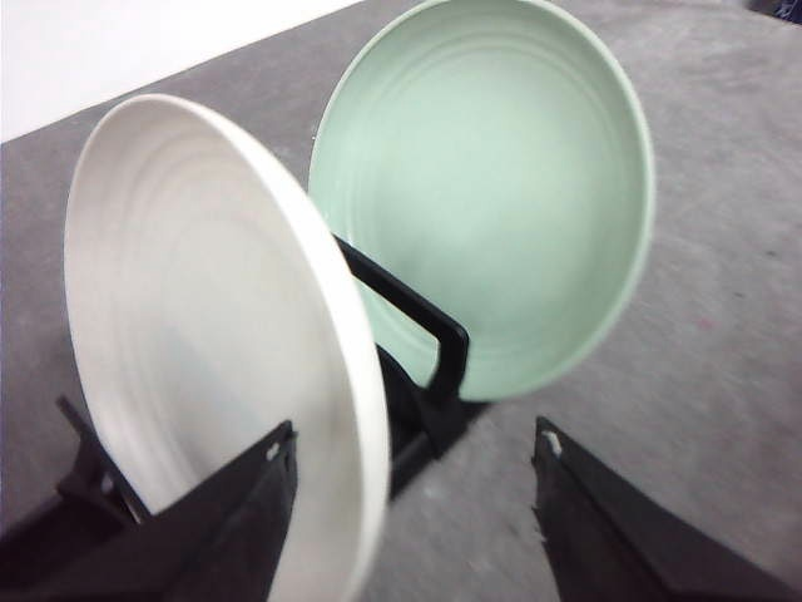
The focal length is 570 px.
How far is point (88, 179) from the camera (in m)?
0.250
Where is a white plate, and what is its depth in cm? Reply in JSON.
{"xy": [201, 339], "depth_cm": 25.2}
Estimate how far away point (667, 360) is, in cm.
35.0
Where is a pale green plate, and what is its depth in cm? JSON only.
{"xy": [488, 188], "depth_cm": 30.7}
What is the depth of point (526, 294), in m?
0.299
